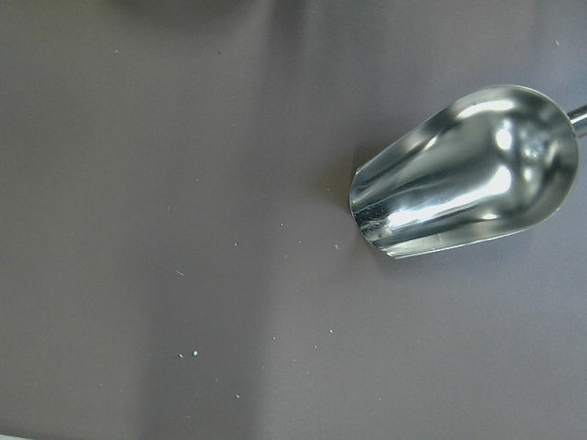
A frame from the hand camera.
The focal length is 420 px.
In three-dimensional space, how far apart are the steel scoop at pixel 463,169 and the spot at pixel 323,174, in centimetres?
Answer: Close to 9.8cm.
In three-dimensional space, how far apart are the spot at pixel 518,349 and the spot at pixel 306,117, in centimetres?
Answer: Close to 23.1cm.
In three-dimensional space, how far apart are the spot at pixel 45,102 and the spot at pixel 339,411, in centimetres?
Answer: Close to 31.9cm.
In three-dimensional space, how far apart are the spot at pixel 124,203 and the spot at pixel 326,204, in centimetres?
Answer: Close to 15.1cm.
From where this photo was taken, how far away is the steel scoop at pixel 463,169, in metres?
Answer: The depth is 0.293m.
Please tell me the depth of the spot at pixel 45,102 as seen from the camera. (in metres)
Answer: The spot at pixel 45,102 sits about 0.320m away.
